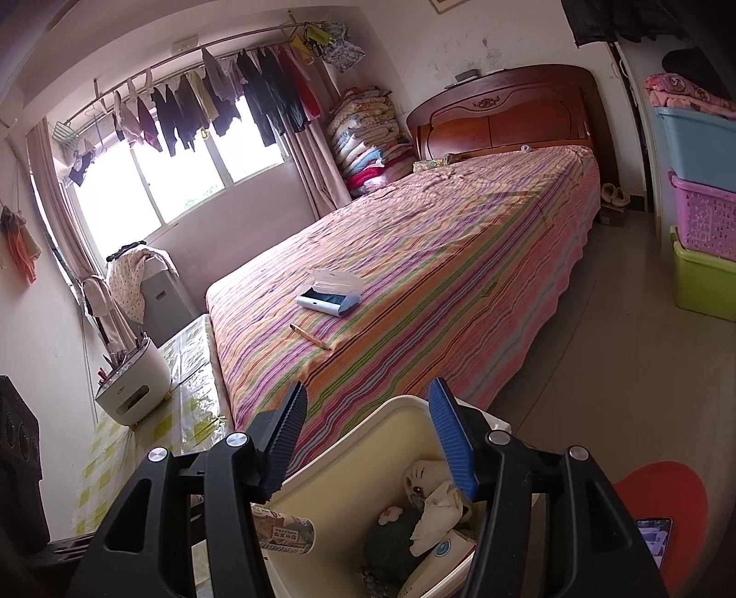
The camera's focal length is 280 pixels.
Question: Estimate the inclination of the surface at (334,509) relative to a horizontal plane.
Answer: About 85 degrees.

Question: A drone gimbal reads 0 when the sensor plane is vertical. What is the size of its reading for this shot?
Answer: About 25 degrees.

